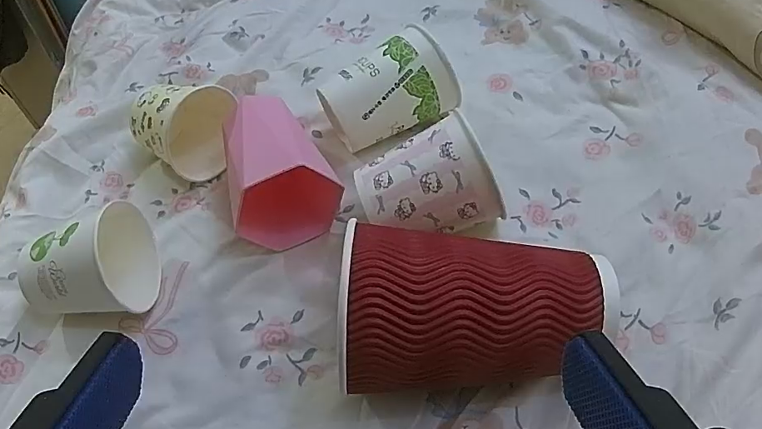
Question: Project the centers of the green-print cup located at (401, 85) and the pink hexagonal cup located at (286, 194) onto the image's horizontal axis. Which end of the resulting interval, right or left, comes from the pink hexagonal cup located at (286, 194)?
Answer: left

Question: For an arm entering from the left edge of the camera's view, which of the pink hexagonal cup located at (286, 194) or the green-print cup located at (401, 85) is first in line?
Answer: the pink hexagonal cup

